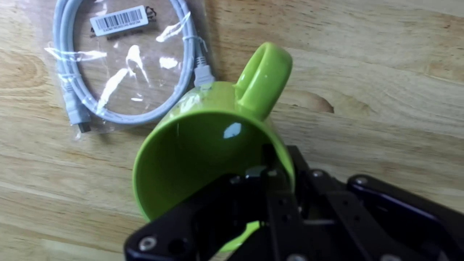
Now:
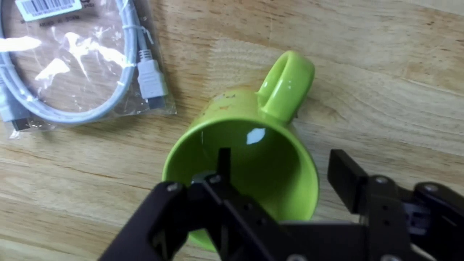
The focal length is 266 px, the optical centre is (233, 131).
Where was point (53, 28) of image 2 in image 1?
[118, 41]
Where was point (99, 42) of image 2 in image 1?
[158, 52]
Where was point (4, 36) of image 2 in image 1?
[74, 49]
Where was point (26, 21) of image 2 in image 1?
[97, 35]
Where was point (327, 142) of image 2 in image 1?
[359, 134]
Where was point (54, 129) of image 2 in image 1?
[113, 131]
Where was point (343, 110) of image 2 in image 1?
[374, 105]
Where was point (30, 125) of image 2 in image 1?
[91, 128]
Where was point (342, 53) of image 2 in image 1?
[372, 55]
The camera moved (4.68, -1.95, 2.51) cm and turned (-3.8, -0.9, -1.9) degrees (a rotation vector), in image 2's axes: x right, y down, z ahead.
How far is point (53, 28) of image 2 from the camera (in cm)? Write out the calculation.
Match in image 1: (118, 41)
Lens distortion: small
Corrected for the turn = (118, 41) rotated by (3.8, 0.9, 1.9) degrees = (123, 18)
Parallax in x = 123 − 53 = 70 px
Pixels from centre = 123 − 233 = -110 px
Depth = (focal length × move right − pixels from centre × move ahead) / parallax = (266 × 4.68 − (-110) × 2.51) / 70 = (1244.88 − (-276.1)) / 70 = 1520.98 / 70 = 21.7 cm
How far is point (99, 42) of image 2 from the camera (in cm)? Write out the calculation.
Match in image 1: (158, 52)
Lens distortion: small
Corrected for the turn = (158, 52) rotated by (3.8, 0.9, 1.9) degrees = (164, 30)
Parallax in x = 164 − 99 = 65 px
Pixels from centre = 164 − 233 = -69 px
Depth = (focal length × move right − pixels from centre × move ahead) / parallax = (266 × 4.68 − (-69) × 2.51) / 65 = (1244.88 − (-173.19)) / 65 = 1418.07 / 65 = 21.8 cm
